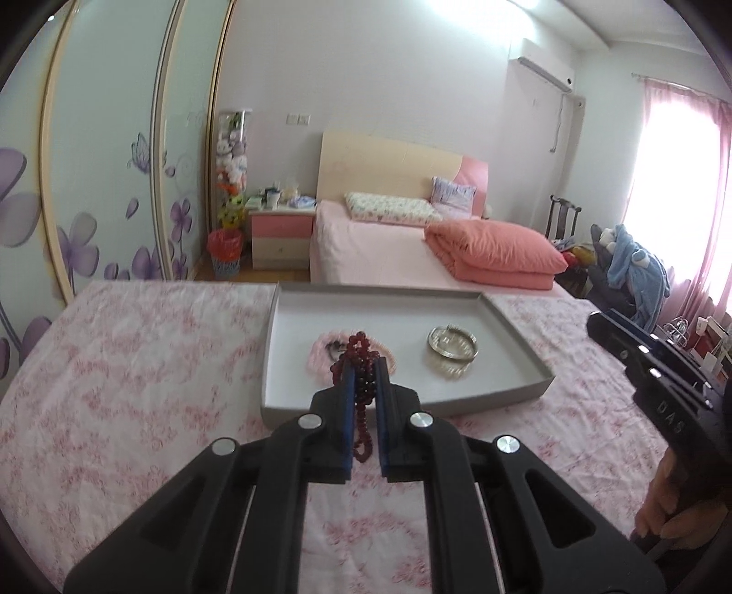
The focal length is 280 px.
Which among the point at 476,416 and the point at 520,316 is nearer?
the point at 476,416

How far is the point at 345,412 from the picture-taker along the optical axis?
0.082 meters

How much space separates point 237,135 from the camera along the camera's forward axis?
5.186 ft

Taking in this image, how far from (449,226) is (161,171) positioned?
155.2 centimetres

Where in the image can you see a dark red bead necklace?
[362,360]

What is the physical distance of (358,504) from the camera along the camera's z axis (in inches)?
6.91

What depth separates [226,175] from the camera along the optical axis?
1710 mm

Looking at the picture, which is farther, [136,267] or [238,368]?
[136,267]

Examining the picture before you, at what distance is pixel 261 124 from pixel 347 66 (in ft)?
2.644

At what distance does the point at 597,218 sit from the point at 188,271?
11.918ft

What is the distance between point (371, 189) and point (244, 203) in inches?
39.15

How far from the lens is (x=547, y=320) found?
0.470 metres

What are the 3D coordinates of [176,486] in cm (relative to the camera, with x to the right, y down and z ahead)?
(-4.5, 4.5, 4.5)

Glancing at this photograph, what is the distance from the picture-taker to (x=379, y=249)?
1451 millimetres

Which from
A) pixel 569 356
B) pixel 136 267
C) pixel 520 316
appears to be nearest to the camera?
pixel 569 356

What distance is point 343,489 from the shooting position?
0.611 feet

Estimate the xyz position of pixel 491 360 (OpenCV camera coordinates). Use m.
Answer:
(0.171, 0.084, 0.348)

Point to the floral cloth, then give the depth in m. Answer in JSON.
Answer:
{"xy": [136, 365], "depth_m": 0.237}

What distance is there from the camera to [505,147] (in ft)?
7.167
